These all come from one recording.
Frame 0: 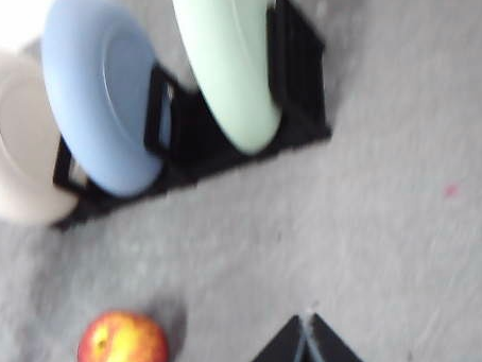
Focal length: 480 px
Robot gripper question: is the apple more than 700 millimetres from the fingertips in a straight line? no
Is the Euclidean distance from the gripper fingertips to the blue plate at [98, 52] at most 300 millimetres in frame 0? no
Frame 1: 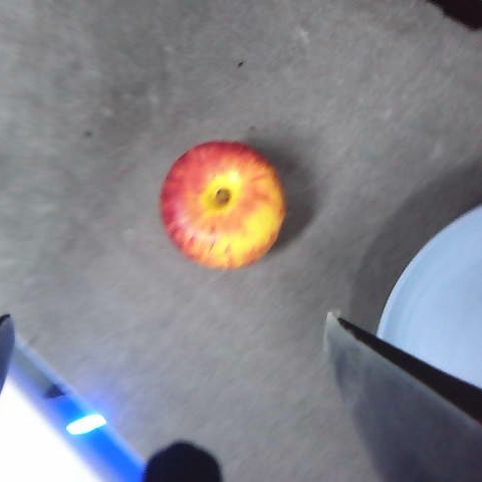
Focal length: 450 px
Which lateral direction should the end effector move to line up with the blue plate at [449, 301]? right
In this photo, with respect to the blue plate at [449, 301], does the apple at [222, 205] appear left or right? left
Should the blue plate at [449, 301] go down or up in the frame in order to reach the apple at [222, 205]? up
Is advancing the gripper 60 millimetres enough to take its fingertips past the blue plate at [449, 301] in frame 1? no
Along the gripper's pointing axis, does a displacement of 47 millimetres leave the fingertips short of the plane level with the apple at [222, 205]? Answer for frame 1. yes
